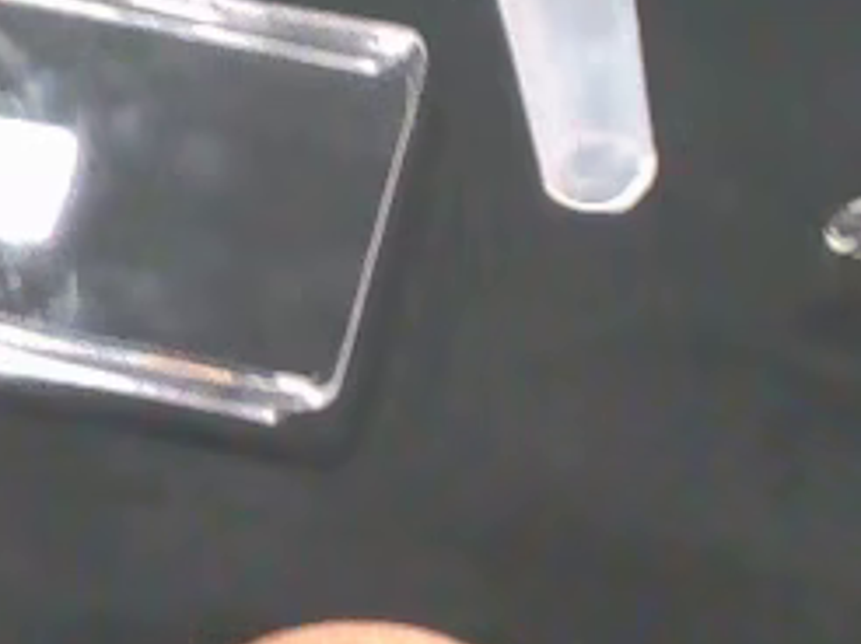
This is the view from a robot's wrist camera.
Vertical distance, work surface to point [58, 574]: 0 centimeters
